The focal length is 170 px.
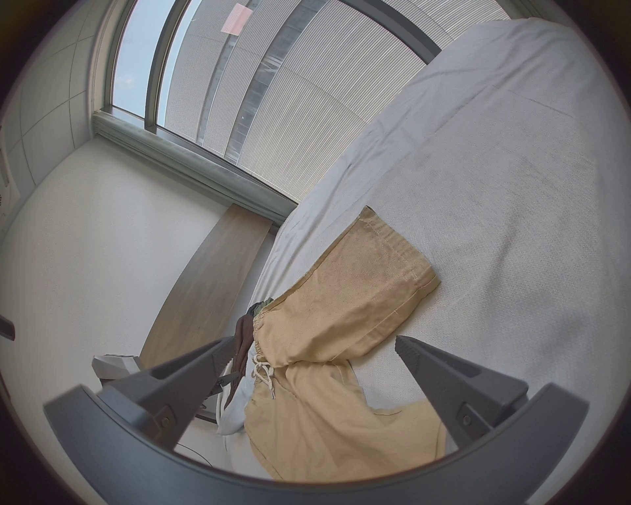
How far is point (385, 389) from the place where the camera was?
14.0 centimetres

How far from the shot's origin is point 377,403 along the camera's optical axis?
13.7cm

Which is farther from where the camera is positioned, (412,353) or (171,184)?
(171,184)

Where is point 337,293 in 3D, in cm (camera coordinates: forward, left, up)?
(29.9, -3.9, -7.2)

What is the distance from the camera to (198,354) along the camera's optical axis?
61 mm

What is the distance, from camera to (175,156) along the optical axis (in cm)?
98.7

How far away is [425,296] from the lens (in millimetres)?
154

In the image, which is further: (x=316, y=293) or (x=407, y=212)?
(x=316, y=293)

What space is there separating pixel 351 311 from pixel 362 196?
301 mm

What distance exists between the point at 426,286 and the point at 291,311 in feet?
1.14

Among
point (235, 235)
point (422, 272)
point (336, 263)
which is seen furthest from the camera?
point (235, 235)

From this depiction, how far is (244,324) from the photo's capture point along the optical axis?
1.861ft

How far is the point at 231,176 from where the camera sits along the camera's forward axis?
1.15 meters

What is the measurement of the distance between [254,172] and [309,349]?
4.332ft

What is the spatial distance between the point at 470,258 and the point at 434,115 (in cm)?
36.3

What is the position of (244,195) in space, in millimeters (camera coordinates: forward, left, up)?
(1240, 552, 445)

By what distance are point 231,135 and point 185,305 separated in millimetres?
1207

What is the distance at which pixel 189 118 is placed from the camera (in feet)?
3.09

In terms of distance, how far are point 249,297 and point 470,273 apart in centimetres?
116.2

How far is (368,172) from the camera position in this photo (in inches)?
17.25

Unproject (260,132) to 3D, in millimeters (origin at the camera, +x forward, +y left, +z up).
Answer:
(1001, 374, 828)

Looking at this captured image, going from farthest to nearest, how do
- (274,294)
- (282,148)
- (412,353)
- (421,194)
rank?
(282,148), (274,294), (421,194), (412,353)

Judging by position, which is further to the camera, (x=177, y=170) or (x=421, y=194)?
(x=177, y=170)
